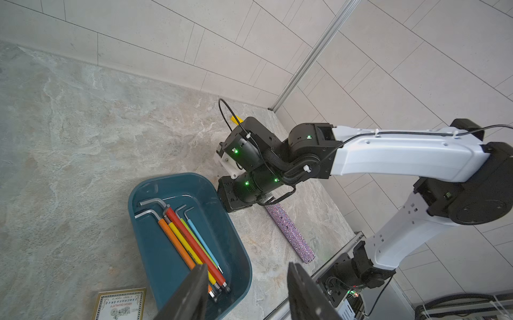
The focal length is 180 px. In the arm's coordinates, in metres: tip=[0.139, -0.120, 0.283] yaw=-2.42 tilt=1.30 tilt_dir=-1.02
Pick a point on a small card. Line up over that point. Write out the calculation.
Small card: at (119, 304)
Spot straight below the gripper: below the image
Gap right in the image ≈ -0.049 m
Gap up in the image ≈ 0.015 m
Image right, in the arm's axes = (cos(yaw), sin(yaw)) = (cos(-2.42), sin(-2.42)) = (-0.751, -0.661)
Image up, in the arm's axes = (-sin(yaw), cos(yaw)) = (0.661, -0.751)
Move = gap right × image right + gap up × image up = -0.049 × (-0.751, -0.661) + 0.015 × (0.661, -0.751) = (0.047, 0.021) m
Goal = tip + move = (0.139, -0.120) + (0.047, 0.021) = (0.186, -0.099) m
Length of the move = √(0.047² + 0.021²) = 0.051 m
Lined up before the move (within 0.02 m)? 0.051 ≥ 0.02, so no
